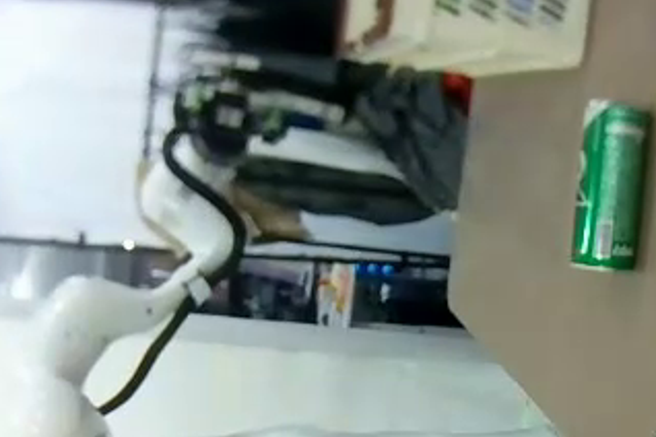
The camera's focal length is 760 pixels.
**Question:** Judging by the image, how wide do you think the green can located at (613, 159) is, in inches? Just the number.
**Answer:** 2.1

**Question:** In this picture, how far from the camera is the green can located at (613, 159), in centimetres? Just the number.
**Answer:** 58.1

